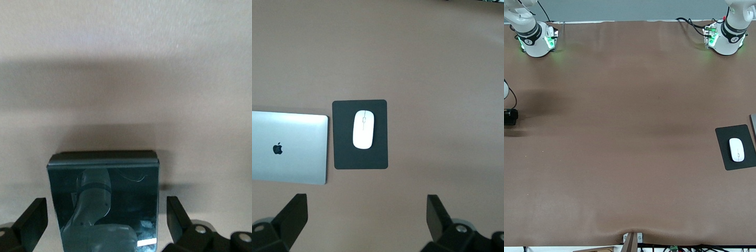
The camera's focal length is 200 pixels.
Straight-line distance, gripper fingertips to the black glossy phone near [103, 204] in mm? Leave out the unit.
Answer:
35
